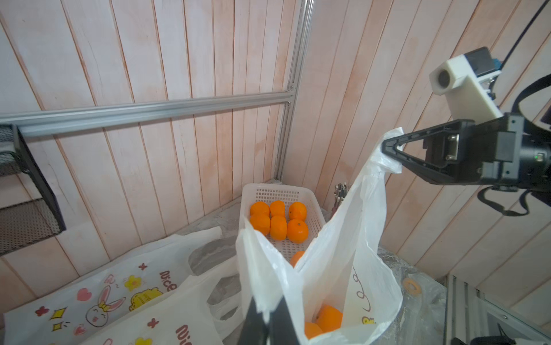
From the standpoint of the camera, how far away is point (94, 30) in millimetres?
335

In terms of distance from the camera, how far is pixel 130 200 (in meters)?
0.491

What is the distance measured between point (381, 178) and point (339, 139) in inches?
20.19

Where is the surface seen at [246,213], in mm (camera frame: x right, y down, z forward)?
(-79, 111, 623)

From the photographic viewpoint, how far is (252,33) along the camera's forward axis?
574mm

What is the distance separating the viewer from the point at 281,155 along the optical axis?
908 millimetres

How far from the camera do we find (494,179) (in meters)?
0.196

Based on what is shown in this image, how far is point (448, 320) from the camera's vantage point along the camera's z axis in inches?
20.21

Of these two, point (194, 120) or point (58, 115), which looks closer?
point (58, 115)

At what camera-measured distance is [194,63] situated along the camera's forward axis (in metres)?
0.494

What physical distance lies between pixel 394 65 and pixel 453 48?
0.127 metres

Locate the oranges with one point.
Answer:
[329,318]

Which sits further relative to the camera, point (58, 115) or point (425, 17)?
point (425, 17)

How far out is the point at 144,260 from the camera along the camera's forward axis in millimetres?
508

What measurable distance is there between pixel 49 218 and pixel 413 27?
87.0 cm

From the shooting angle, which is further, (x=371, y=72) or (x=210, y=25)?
(x=371, y=72)

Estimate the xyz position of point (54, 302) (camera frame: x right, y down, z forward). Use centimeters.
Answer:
(-46.1, 25.1, 41.0)

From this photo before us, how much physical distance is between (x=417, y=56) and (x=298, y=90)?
385 mm
